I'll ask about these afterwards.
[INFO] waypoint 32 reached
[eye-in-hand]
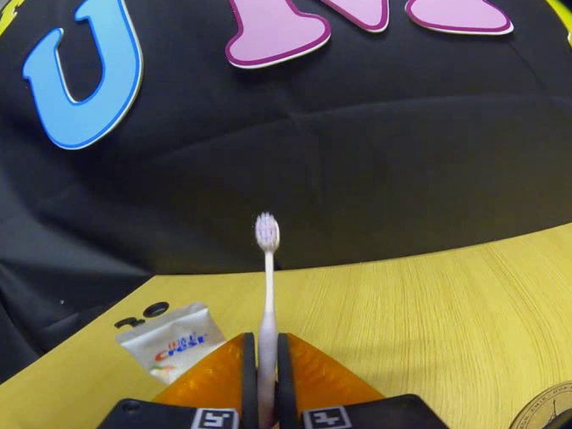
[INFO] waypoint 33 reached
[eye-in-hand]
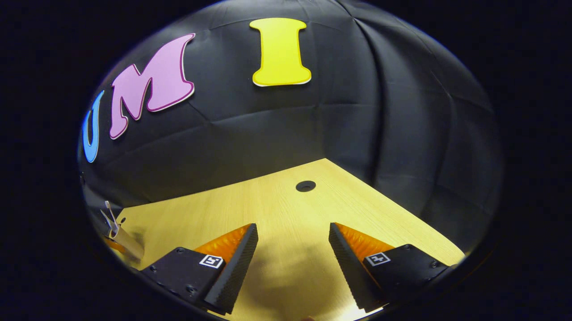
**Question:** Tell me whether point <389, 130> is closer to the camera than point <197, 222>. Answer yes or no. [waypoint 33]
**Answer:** No.

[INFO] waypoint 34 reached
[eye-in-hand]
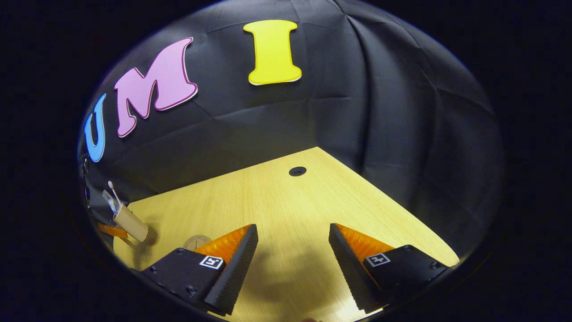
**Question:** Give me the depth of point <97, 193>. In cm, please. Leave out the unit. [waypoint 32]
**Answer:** 41.5

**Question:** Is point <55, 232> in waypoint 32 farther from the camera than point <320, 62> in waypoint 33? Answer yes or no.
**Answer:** Yes.

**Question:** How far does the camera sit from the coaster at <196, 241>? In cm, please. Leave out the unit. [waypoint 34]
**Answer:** 22.4

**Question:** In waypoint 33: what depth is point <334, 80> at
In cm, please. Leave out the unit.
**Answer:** 36.0

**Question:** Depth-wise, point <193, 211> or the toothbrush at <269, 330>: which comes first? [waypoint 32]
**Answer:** toothbrush at <269, 330>

